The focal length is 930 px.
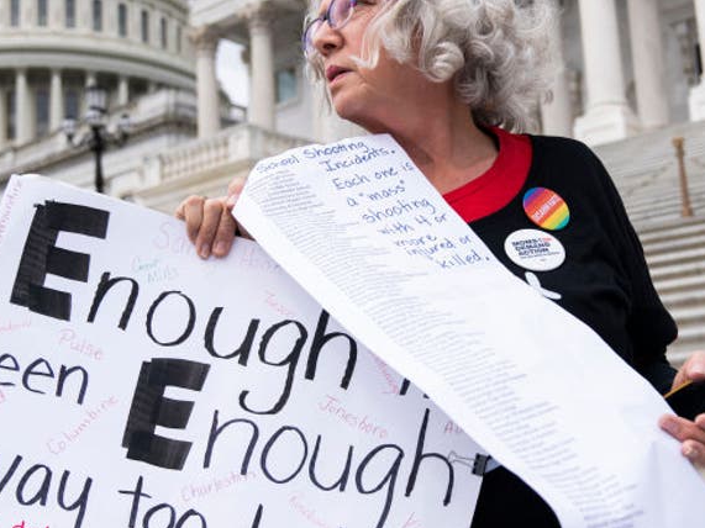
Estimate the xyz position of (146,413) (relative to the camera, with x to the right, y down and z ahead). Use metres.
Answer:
(-0.40, 0.29, 1.84)

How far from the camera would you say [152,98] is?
45.7 meters

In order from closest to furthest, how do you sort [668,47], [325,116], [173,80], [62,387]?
[62,387] < [325,116] < [668,47] < [173,80]

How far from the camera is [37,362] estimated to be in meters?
1.91

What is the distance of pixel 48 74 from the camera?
71508mm

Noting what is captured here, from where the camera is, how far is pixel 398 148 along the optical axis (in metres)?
1.80

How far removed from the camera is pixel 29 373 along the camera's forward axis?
1.91 metres

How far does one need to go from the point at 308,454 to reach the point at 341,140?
70 cm

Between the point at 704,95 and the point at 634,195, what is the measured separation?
337 inches

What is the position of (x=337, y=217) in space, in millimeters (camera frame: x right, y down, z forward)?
(-25, -85, 1713)

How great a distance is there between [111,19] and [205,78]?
41.9 meters

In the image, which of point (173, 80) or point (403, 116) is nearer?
point (403, 116)

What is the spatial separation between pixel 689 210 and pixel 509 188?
9705 mm

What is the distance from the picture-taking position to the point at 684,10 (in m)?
28.6

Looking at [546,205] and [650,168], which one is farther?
[650,168]

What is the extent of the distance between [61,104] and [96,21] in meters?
8.53

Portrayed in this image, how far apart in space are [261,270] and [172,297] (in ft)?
0.67

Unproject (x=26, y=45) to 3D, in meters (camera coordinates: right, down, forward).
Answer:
(-23.95, -16.19, 70.69)

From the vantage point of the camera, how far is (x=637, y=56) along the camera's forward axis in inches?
1023

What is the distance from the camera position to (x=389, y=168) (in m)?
1.78

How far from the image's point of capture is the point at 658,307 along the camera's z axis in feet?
6.13

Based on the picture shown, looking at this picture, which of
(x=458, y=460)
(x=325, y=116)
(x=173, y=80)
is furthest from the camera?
(x=173, y=80)

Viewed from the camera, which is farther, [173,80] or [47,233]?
[173,80]
